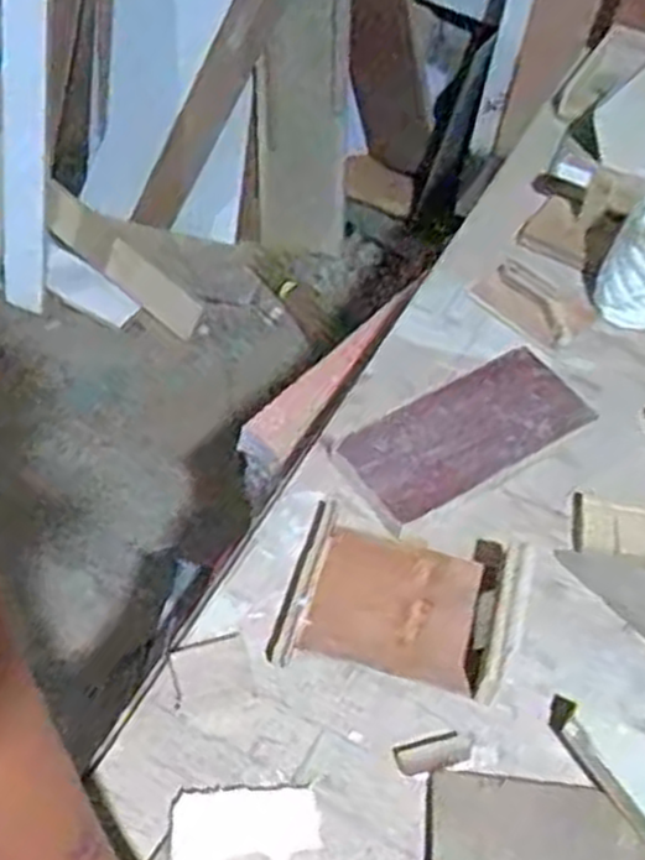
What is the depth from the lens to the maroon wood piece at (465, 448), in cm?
73.9
